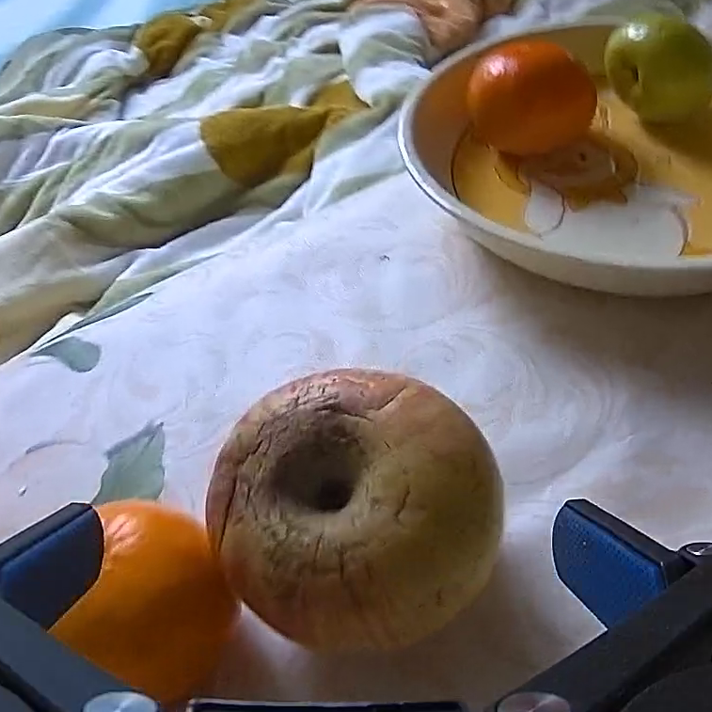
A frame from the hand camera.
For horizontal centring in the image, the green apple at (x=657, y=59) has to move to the left.
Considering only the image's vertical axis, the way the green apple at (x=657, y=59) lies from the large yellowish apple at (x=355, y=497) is up.
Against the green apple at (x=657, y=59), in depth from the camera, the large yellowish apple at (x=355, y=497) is closer.
